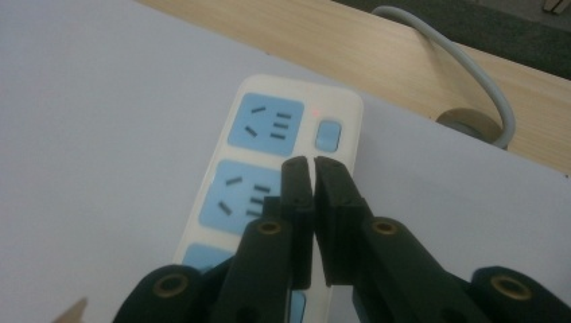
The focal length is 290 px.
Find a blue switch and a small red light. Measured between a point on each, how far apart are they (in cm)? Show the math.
Blue switch: at (329, 135), depth ≈ 15.2 cm
Small red light: at (314, 113), depth ≈ 15.8 cm
Gap in the image plane ≈ 1.4 cm
Depth gap = 15.8 − 15.2 = 0.6 cm
Total distance = √(gap in the image plane² + depth gap²) = √(1.4² + 0.6²) = 1.5 cm
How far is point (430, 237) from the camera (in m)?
0.16
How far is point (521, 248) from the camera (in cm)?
15.4
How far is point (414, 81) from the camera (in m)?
0.23
